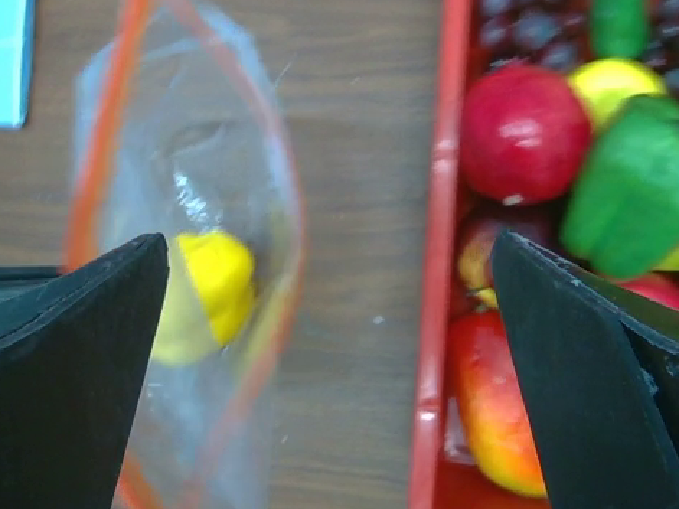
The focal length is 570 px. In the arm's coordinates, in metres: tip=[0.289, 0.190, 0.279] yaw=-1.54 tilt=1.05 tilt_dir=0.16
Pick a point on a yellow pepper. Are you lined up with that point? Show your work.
Yellow pepper: at (208, 306)
Going straight down, the gripper lands at: (409, 259)
Gap right in the image ≈ -0.123 m
Gap up in the image ≈ -0.031 m
Image right, in the arm's axes = (cos(yaw), sin(yaw)) = (cos(-1.54), sin(-1.54)) = (0.031, -1.000)
Image up, in the arm's axes = (-sin(yaw), cos(yaw)) = (1.000, 0.031)
Move = gap right · image right + gap up · image up = -0.123 · (0.031, -1.000) + (-0.031) · (1.000, 0.031) = (-0.035, 0.122) m
Target = tip + move = (0.289, 0.190) + (-0.035, 0.122) = (0.254, 0.312) m
Length of the move = √((-0.035)² + 0.122²) = 0.127 m
Lined up (within 0.02 m)? 0.127 ≥ 0.02, so no
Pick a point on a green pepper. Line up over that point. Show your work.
Green pepper: at (665, 169)
Going straight down, the gripper lands at: (409, 259)
Gap right in the image ≈ 0.127 m
Gap up in the image ≈ 0.039 m
Image right, in the arm's axes = (cos(yaw), sin(yaw)) = (cos(-1.54), sin(-1.54)) = (0.031, -1.000)
Image up, in the arm's axes = (-sin(yaw), cos(yaw)) = (1.000, 0.031)
Move = gap right · image right + gap up · image up = 0.127 · (0.031, -1.000) + 0.039 · (1.000, 0.031) = (0.043, -0.126) m
Target = tip + move = (0.289, 0.190) + (0.043, -0.126) = (0.332, 0.064) m
Length of the move = √(0.043² + (-0.126)²) = 0.133 m
Lined up to begin with (within 0.02 m)? 0.133 ≥ 0.02, so no
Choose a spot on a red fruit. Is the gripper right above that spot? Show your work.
Red fruit: at (525, 139)
Going straight down, the gripper lands at: (409, 259)
Gap right in the image ≈ 0.068 m
Gap up in the image ≈ 0.059 m
Image right, in the arm's axes = (cos(yaw), sin(yaw)) = (cos(-1.54), sin(-1.54)) = (0.031, -1.000)
Image up, in the arm's axes = (-sin(yaw), cos(yaw)) = (1.000, 0.031)
Move = gap right · image right + gap up · image up = 0.068 · (0.031, -1.000) + 0.059 · (1.000, 0.031) = (0.061, -0.066) m
Target = tip + move = (0.289, 0.190) + (0.061, -0.066) = (0.350, 0.124) m
Length of the move = √(0.061² + (-0.066)²) = 0.090 m
Lined up (within 0.02 m)? 0.090 ≥ 0.02, so no
